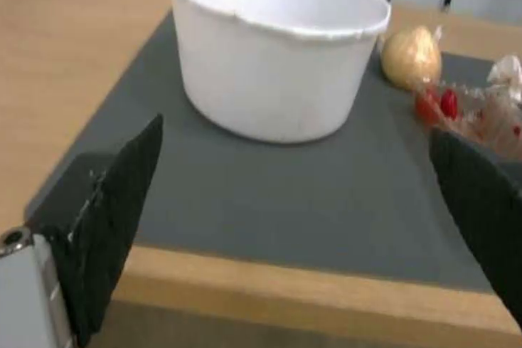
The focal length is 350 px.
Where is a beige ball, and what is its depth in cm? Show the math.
Pixel: (409, 55)
Endpoints: (382, 68), (439, 49)
Size in pixels = sqrt((439 - 382)^2 + (68 - 49)^2) = 60 px
Physical size: about 7.3 cm
Depth = focal length * physical size / size in pixels = 350 * 7.3 / 60 = 42.6 cm
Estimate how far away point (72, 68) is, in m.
0.38
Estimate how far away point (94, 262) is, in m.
0.08
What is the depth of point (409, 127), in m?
0.38
